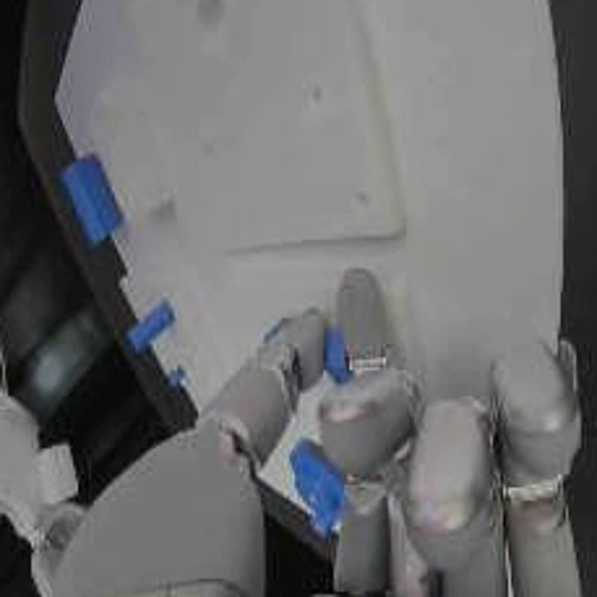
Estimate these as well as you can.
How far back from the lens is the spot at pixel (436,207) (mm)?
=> 109
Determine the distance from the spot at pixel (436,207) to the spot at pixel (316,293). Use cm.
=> 6.9
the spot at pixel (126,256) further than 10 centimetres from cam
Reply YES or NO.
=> YES
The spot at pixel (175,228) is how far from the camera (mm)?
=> 234
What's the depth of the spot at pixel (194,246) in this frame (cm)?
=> 22.6
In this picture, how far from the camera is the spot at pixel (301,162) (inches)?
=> 5.1
